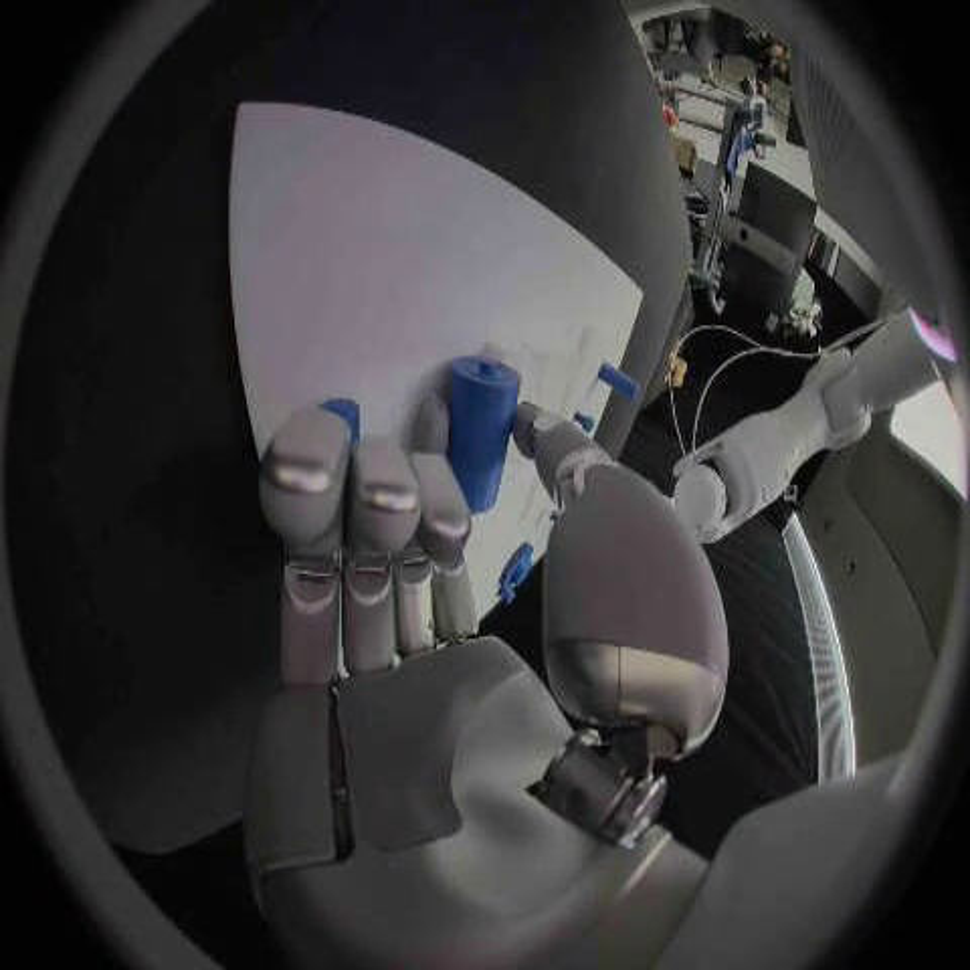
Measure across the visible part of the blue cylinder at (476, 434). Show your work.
Real span ≈ 2.8 cm
Endpoints: (449, 433), (508, 436)
Span in pixels = sqrt((508 - 449)^2 + (436 - 433)^2) = 59 px
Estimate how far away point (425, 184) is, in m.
0.074
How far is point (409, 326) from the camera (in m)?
0.100
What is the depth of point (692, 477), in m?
0.300
